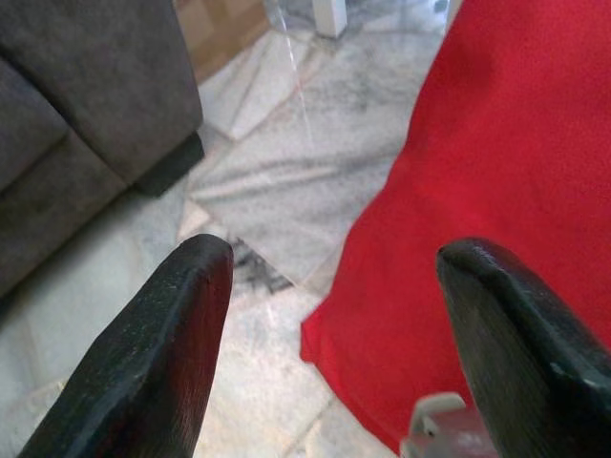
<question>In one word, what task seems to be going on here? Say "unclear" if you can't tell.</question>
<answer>Unclear</answer>
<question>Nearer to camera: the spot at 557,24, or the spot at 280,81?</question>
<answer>The spot at 557,24.</answer>
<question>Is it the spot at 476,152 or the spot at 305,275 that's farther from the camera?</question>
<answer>The spot at 305,275.</answer>
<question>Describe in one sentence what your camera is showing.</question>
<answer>Two dark gripper fingers point toward a large piece of red fabric above a marble-like tiled floor, with grey upholstered furniture at the left.</answer>
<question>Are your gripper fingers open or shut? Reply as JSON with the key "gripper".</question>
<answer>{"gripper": "open"}</answer>
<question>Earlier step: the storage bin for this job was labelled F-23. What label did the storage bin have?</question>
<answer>It was F-23.</answer>
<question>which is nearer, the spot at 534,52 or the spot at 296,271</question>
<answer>The spot at 534,52.</answer>
